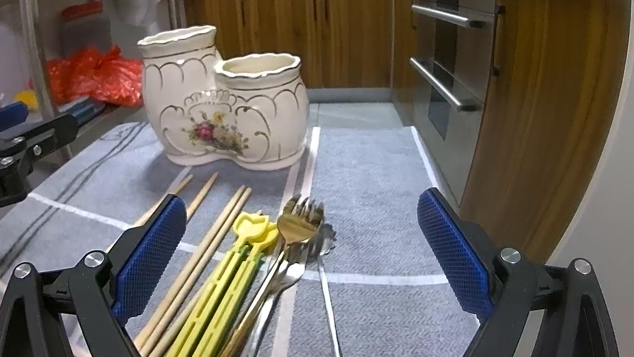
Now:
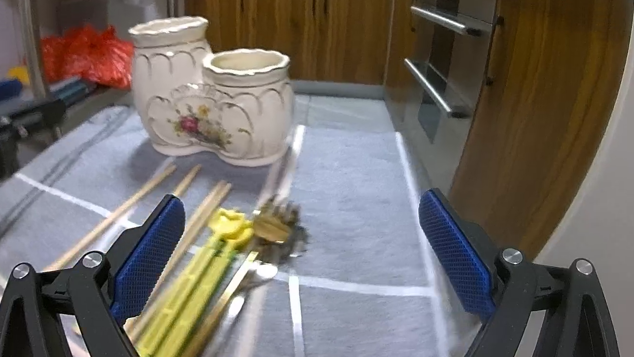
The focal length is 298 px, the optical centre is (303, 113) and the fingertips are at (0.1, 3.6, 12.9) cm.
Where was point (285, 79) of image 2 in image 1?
[298, 79]
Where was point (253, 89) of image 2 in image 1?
[267, 91]
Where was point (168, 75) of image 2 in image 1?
[180, 83]
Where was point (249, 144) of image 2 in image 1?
[266, 148]
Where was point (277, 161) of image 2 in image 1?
[295, 162]
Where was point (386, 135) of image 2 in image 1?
[401, 130]
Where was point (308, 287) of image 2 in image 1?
[339, 284]
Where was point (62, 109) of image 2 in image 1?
[75, 126]
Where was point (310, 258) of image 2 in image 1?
[337, 255]
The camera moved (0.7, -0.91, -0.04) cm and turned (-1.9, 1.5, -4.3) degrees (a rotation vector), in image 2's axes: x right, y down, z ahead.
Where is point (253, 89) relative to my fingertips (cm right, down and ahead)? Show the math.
Match in image 1: (267, 91)
Lens distortion: small
Without the rotation = (267, 91) rotated by (1.9, -1.5, 4.3) degrees = (261, 78)
Shift in y = 78 - 89 = -11 px
Pixels from centre = 78 - 113 = -35 px
Depth = (focal length * move down - pixels from centre * move ahead) / shift = (298 * (-0.91) - (-35) * (-0.04)) / (-11) = (-271.18 - 1.4) / (-11) = -272.58 / (-11) = 24.8 cm
Right of the camera = (x - centre x) * depth / focal length = (253 - 303) * 24.8 / 298 = -4.2 cm
Down from the camera = (y - centre y) * depth / focal length = (89 - 113) * 24.8 / 298 = -2.0 cm
From the fingertips = (right, down, depth) - fingertips = (-4.2, -2.0, 24.8) - (0.1, 3.6, 12.9) = (-4.3, -5.6, 11.9) cm
Between the fingers? no
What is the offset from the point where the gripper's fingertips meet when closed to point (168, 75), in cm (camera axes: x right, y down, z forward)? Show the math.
Match in image 1: (180, 83)
Lens distortion: too large to triangulate
Estimated depth ≈ 25.1 cm
Right of the camera ≈ -12.3 cm
Down from the camera ≈ -3.5 cm
From the fingertips = (right, down, depth) - fingertips = (-12.3, -3.5, 25.1) - (0.1, 3.6, 12.9) = (-12.4, -7.1, 12.2) cm
Between the fingers? no
